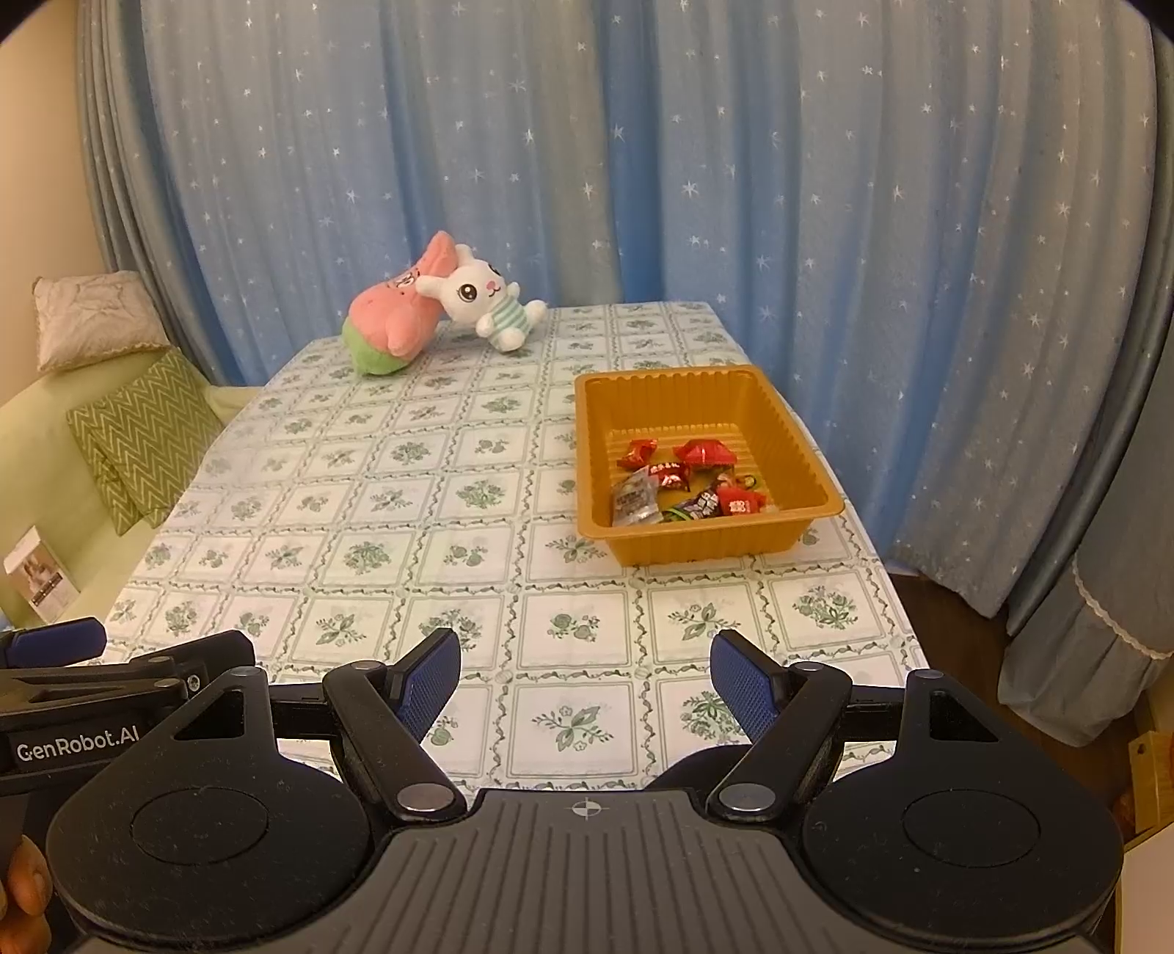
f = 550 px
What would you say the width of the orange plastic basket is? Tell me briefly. Around 21.2 centimetres, I'd say.
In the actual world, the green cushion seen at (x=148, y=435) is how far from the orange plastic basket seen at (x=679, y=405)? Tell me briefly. About 131.5 centimetres, straight-line.
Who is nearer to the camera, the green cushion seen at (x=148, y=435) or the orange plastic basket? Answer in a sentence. The orange plastic basket is closer to the camera.
